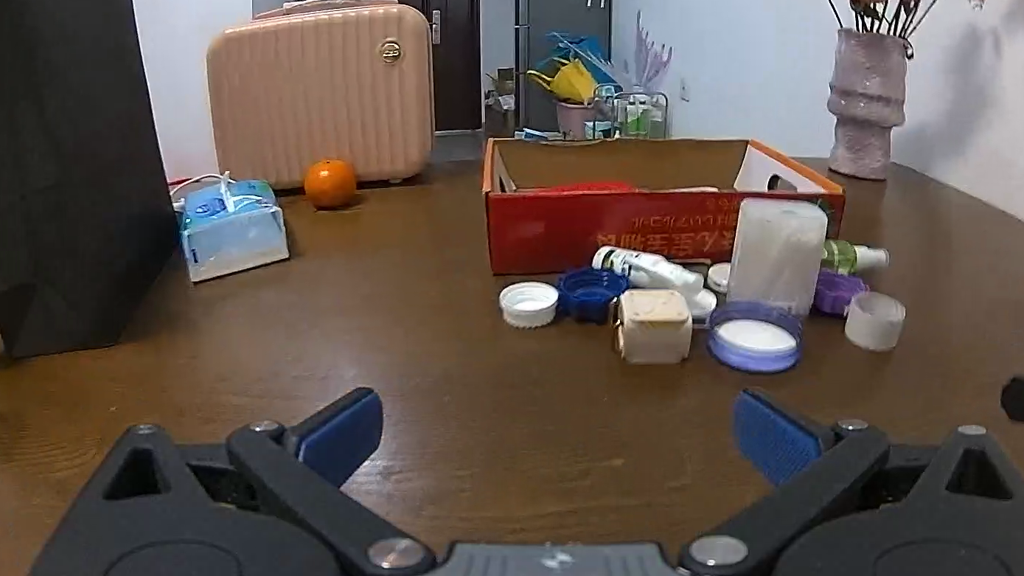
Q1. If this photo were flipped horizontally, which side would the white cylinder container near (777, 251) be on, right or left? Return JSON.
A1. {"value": "left"}

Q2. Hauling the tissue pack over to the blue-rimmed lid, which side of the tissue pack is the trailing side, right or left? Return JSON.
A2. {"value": "left"}

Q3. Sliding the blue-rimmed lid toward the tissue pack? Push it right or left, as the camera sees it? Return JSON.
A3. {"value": "left"}

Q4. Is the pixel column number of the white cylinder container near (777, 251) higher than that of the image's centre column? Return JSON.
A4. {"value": "yes"}

